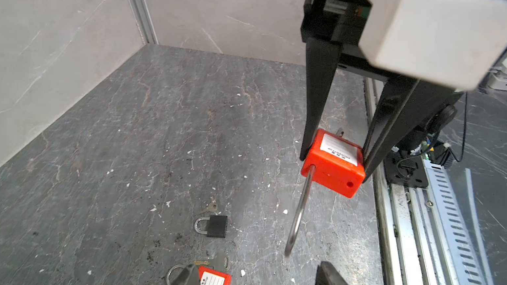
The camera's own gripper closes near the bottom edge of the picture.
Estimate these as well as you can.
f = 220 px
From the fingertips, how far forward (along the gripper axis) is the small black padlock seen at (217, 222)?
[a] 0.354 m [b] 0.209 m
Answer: b
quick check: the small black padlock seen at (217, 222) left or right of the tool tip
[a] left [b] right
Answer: a
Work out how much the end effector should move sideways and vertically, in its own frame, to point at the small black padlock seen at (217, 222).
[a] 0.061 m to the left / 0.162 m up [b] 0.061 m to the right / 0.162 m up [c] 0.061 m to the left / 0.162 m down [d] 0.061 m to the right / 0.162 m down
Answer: c
